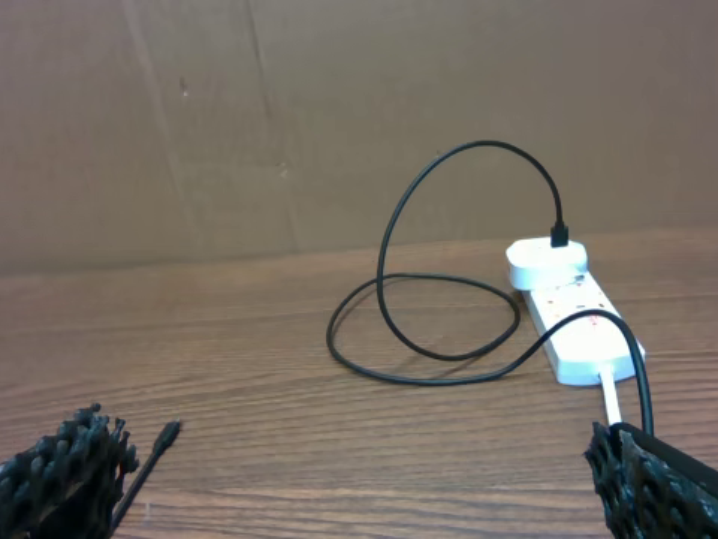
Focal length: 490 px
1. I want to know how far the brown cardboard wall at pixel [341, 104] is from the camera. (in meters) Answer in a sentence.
The estimated depth of the brown cardboard wall at pixel [341, 104] from the camera is 0.571 meters.
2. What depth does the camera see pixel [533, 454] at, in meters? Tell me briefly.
Measured from the camera, pixel [533, 454] is 0.310 meters away.
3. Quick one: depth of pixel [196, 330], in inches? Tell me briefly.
The camera is separated from pixel [196, 330] by 20.0 inches.
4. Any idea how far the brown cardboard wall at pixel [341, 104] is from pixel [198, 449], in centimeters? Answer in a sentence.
In the real scene, the brown cardboard wall at pixel [341, 104] and pixel [198, 449] are separated by 40.3 centimeters, point to point.
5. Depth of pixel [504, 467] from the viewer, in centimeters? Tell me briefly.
The distance between the lens and pixel [504, 467] is 30.4 centimeters.
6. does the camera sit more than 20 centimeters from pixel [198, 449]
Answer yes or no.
yes
